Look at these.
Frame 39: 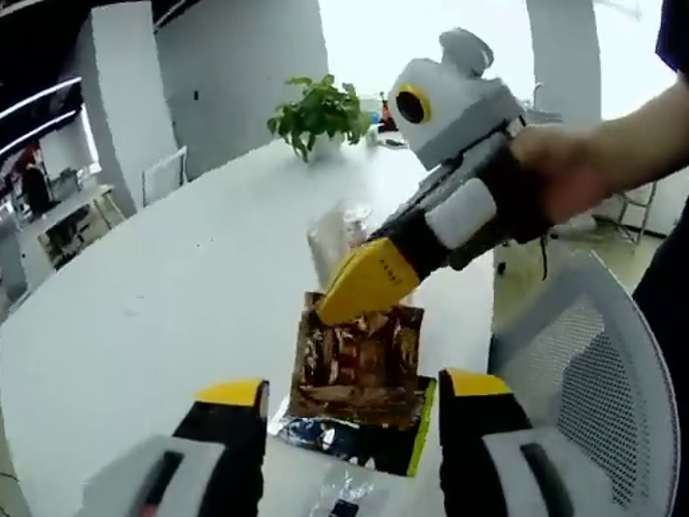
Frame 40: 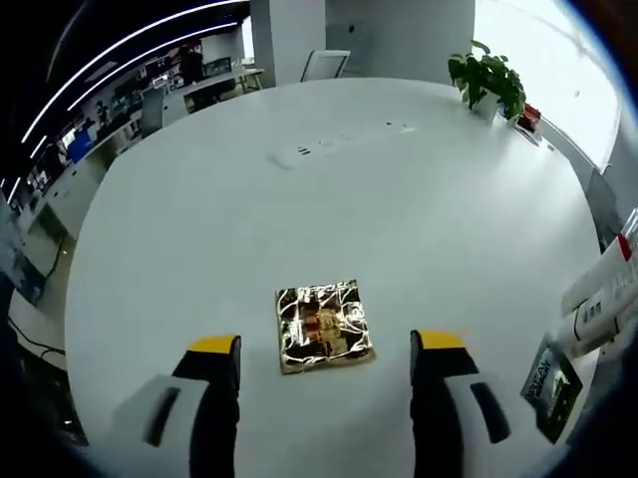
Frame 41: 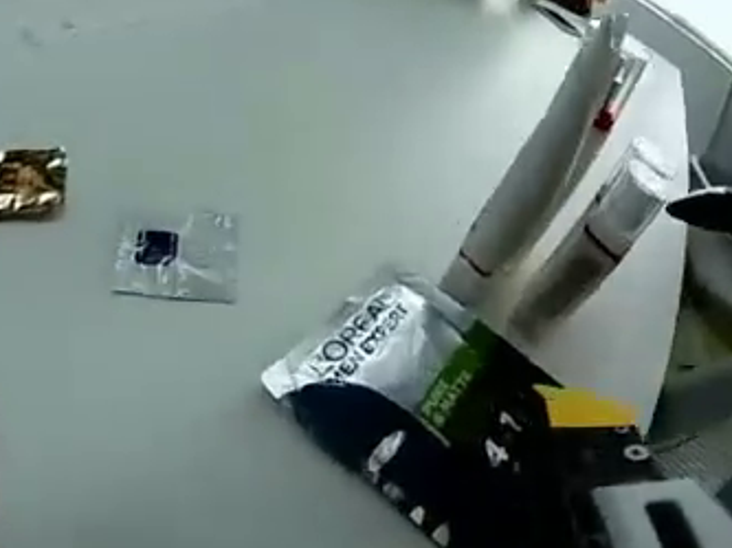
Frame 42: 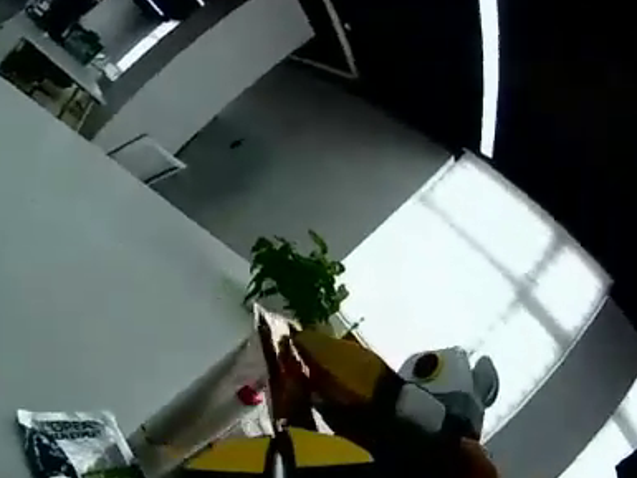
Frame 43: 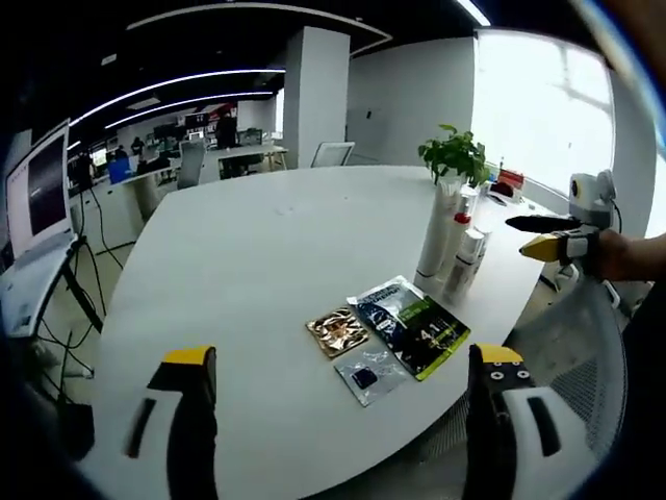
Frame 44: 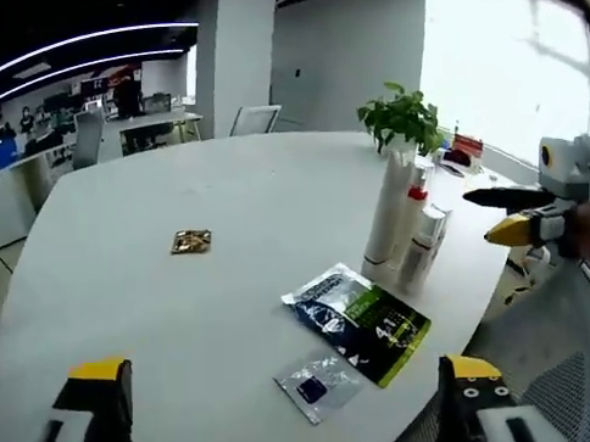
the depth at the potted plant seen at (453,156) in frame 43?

Somewhere near 0.866 m.

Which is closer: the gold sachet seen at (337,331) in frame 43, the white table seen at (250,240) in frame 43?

The gold sachet is nearer the lens.

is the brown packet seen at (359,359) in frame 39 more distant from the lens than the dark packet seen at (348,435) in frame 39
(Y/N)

N

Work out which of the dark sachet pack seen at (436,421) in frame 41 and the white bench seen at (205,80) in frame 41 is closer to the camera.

The dark sachet pack, it seems.

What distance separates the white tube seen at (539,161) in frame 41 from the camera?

The white tube seen at (539,161) in frame 41 sits about 0.201 m away.

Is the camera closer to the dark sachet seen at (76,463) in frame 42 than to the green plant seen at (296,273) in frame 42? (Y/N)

Y

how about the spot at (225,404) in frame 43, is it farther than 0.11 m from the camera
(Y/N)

Y

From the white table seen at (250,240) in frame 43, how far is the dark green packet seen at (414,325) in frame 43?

They're about 0.381 m apart.

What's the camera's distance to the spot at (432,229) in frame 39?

It's 0.121 m away.

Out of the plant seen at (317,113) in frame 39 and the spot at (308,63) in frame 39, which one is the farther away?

Farther: the spot at (308,63) in frame 39

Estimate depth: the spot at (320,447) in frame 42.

Estimated at 0.088 m.

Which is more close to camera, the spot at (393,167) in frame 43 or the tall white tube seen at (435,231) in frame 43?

Should be the tall white tube seen at (435,231) in frame 43.

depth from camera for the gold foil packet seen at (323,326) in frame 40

I'd estimate 0.139 m.

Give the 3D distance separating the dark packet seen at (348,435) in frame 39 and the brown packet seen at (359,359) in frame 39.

The distance is about 0.178 m.

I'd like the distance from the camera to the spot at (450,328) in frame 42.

About 2.405 m.

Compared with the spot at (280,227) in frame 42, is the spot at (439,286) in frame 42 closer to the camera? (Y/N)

Y

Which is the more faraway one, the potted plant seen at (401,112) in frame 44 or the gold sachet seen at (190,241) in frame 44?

It's the potted plant.

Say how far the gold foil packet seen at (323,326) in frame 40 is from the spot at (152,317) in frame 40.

~0.160 m

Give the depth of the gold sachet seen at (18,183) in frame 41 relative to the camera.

I'd say 0.220 m.

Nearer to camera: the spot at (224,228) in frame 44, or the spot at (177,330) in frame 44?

The spot at (177,330) in frame 44 sits closer.

